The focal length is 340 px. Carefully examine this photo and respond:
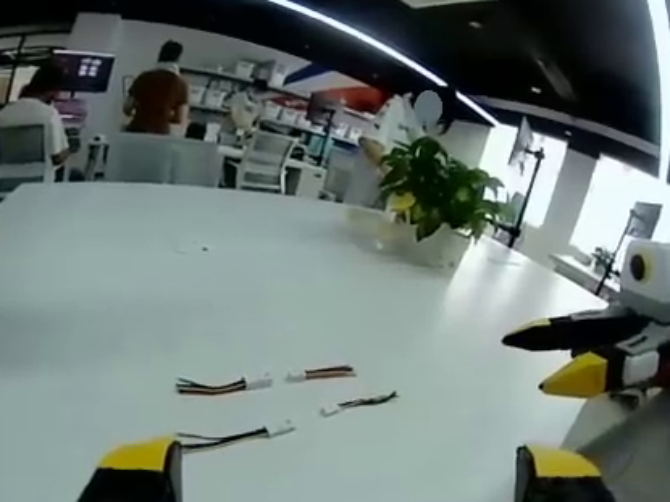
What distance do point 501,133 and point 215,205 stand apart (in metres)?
5.756

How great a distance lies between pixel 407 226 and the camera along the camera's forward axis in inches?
34.67

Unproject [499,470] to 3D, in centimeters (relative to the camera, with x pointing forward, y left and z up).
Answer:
(25.7, -16.2, -21.4)

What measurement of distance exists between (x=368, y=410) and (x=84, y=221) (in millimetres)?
656

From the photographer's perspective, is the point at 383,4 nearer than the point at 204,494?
No

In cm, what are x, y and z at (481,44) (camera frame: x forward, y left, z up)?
(351.2, -180.6, 272.8)

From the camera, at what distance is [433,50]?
4.285 meters

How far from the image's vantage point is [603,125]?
3.525m

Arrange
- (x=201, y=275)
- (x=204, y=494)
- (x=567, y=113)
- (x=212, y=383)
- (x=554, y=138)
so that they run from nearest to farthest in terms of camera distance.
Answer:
(x=204, y=494) → (x=212, y=383) → (x=201, y=275) → (x=567, y=113) → (x=554, y=138)

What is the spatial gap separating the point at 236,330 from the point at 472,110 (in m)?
6.136

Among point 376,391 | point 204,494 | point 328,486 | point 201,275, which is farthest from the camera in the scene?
point 201,275

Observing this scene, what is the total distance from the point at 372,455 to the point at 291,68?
6.412 m

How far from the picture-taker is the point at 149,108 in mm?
2242

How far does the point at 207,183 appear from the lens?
4.318 feet

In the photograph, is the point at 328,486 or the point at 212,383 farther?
the point at 212,383

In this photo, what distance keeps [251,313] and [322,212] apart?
0.788m

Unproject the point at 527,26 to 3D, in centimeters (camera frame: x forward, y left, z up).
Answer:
(263.5, -196.5, 249.3)

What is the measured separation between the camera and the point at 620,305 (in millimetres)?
232

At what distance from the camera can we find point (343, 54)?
5321 millimetres

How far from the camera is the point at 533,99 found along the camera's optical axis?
423.5 centimetres

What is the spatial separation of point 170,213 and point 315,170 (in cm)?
280.1

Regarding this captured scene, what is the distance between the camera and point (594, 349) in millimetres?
198

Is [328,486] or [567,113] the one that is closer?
[328,486]
